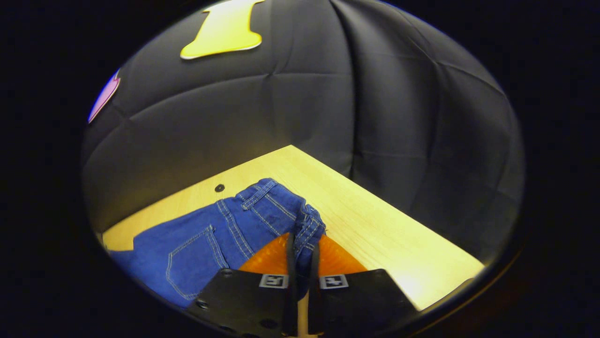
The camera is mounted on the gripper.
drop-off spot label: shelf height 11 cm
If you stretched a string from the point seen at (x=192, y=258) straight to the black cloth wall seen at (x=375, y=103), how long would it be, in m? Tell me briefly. Straight line: 0.546 metres.
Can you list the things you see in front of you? I see folded blue jeans on a light wooden table, black cloth behind it, a yellow shape and a pinkish-purple shape on the cloth, and a gripper with orange parts.
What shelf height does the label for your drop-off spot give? The label gives a shelf height of 11 cm.
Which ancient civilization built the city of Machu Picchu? Machu Picchu was built by the Inca civilization.
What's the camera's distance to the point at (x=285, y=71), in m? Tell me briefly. I'd estimate 0.254 metres.
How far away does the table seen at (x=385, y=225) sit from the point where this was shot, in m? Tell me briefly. 0.148 metres.
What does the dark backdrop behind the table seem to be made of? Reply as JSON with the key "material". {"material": "cloth"}
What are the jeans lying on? On the table
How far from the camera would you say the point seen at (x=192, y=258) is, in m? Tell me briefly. I'd estimate 0.110 metres.
